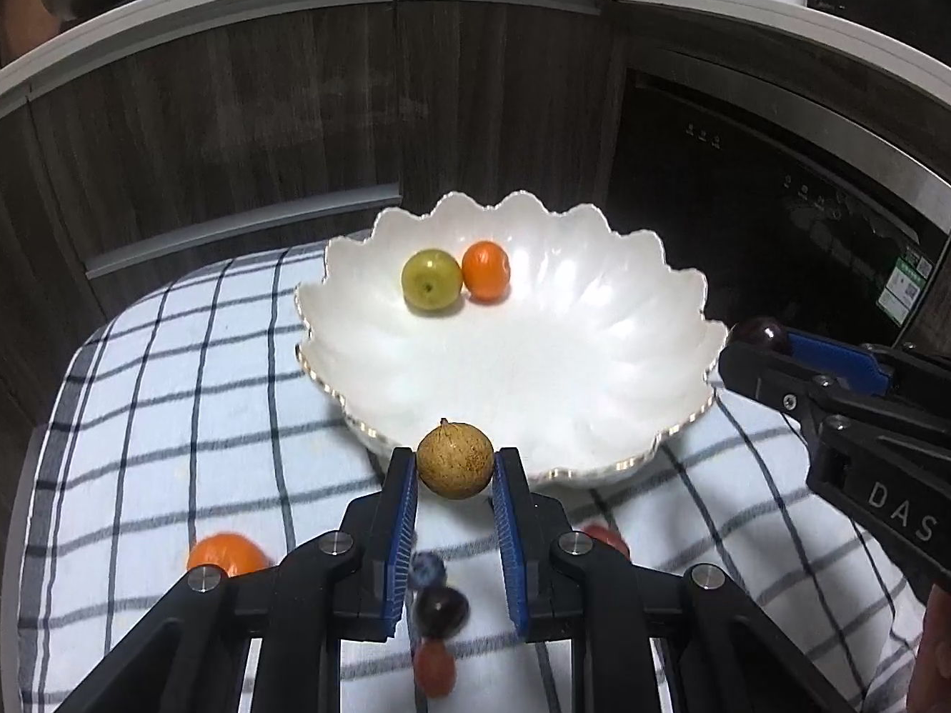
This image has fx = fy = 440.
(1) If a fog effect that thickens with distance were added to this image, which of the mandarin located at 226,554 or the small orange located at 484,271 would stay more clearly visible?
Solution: The mandarin
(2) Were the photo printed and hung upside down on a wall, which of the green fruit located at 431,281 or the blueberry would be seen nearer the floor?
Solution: The green fruit
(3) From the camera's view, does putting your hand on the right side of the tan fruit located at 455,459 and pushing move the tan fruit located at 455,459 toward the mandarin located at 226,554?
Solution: Yes
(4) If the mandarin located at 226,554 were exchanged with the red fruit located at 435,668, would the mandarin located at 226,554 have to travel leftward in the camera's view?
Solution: No
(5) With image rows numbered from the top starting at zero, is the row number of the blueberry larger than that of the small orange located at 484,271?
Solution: Yes
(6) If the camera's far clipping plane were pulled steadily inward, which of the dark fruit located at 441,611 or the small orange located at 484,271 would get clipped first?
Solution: The small orange
